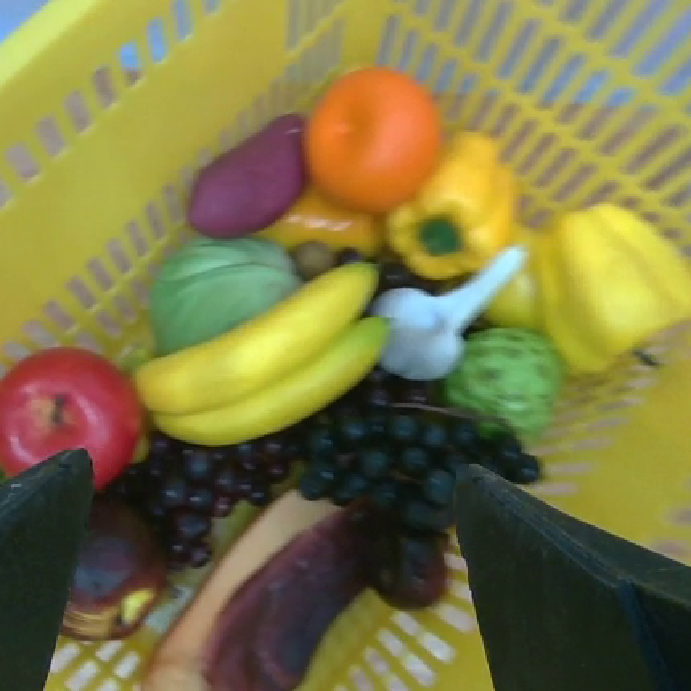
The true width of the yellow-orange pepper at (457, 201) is 8.1 cm.
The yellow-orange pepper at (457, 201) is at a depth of 35.7 cm.
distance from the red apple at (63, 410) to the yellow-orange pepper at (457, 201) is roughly 24.4 cm
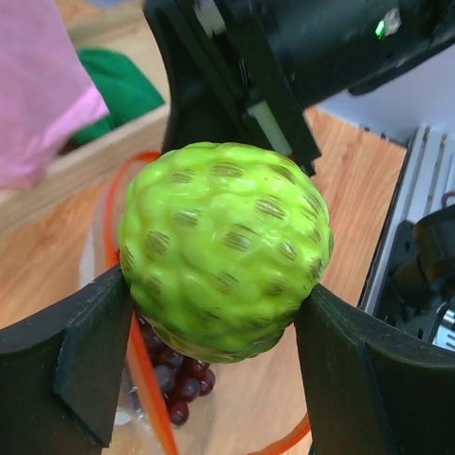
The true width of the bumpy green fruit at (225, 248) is 6.9 cm.
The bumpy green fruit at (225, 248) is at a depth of 10.6 cm.
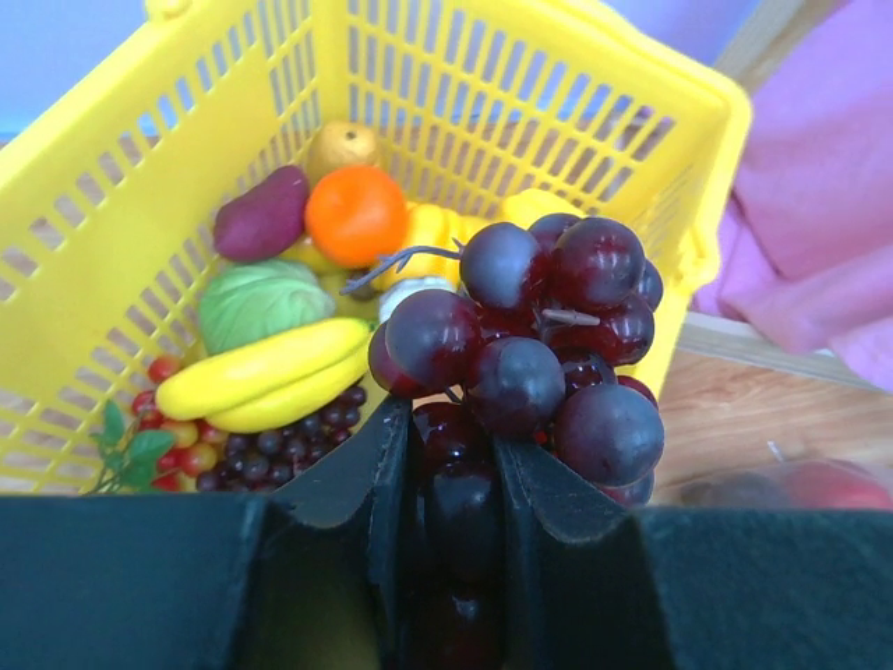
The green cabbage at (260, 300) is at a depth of 39.0 cm.
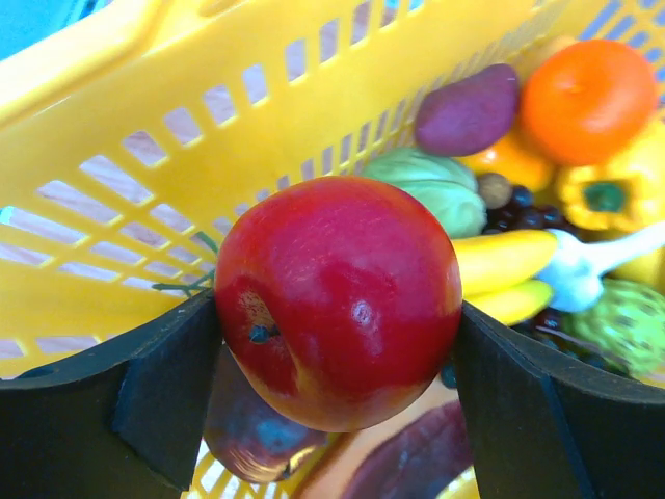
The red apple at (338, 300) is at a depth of 10.0 cm.
